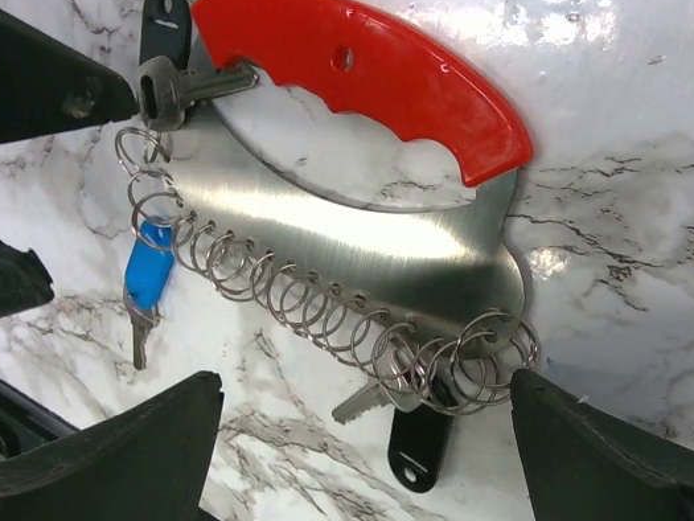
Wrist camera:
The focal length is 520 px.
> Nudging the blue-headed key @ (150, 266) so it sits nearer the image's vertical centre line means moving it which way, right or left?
right
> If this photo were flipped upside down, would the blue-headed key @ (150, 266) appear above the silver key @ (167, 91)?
yes
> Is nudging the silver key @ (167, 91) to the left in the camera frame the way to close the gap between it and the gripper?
no
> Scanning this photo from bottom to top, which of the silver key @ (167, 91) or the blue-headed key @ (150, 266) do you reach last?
the silver key
